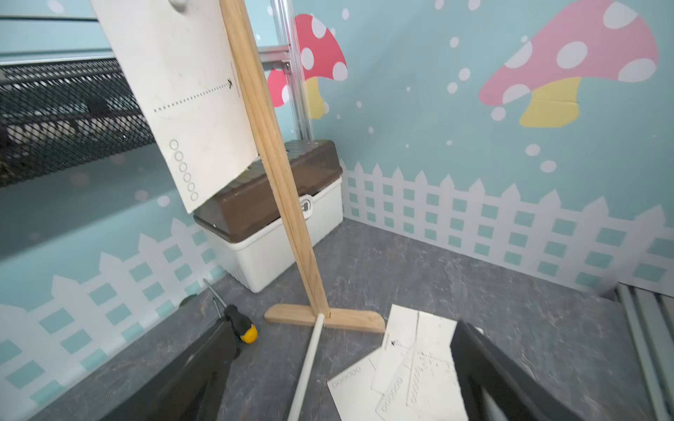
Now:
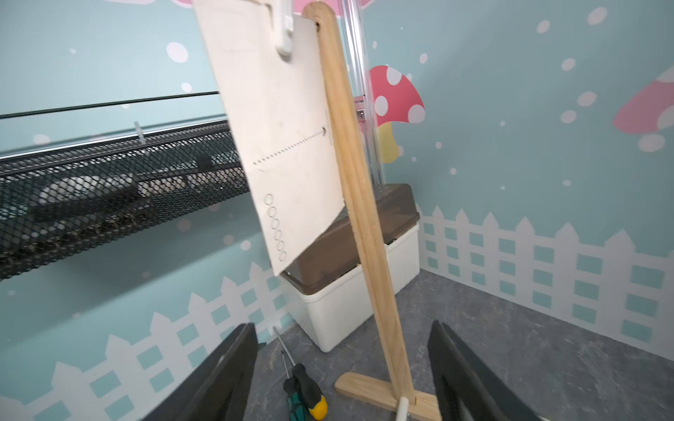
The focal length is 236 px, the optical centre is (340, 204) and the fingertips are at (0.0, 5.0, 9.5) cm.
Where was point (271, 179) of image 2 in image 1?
[175, 126]
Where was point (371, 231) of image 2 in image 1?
[284, 179]
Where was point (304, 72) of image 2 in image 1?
[203, 24]
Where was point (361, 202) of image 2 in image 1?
[273, 153]
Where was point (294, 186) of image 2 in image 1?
[199, 135]
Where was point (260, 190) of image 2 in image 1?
[164, 136]
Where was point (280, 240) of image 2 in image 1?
[190, 182]
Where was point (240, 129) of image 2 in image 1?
[135, 77]
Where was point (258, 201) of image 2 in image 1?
[162, 146]
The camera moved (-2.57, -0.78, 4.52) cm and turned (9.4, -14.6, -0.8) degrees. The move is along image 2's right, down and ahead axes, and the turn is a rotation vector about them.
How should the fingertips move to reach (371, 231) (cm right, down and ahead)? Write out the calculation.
Same point in image 1: (284, 179)
Lens distortion: small
Corrected for the turn = (284, 179) rotated by (-9.4, 14.6, 0.8) degrees = (345, 218)
Parallax in x = 345 − 371 = -26 px
Pixels from centre = 345 − 340 = 5 px
Depth = (focal length × move right − pixels from centre × move ahead) ÷ parallax = (236 × (-2.57) − 5 × 4.52) ÷ (-26) = (-606.52 − 22.6) ÷ (-26) = -629.12 ÷ (-26) = 24.2 cm
Right of the camera ≈ 3.2 cm
Down from the camera ≈ 2.6 cm
Offset = (right, down, depth) − fingertips = (3.2, 2.6, 24.2) − (0.0, 5.0, 9.5) = (3.2, -2.4, 14.7) cm
Would the fingertips close on that exact spot? no
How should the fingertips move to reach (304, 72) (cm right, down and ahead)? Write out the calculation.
Same point in image 1: (203, 24)
Lens distortion: small, but non-square pixels can throw off triangulation
Depth ≈ 16.4 cm
Right of the camera ≈ -2.5 cm
Down from the camera ≈ -8.6 cm
Offset = (right, down, depth) − fingertips = (-2.5, -8.6, 16.4) − (0.0, 5.0, 9.5) = (-2.5, -13.6, 6.9) cm
Would the fingertips close on that exact spot? no
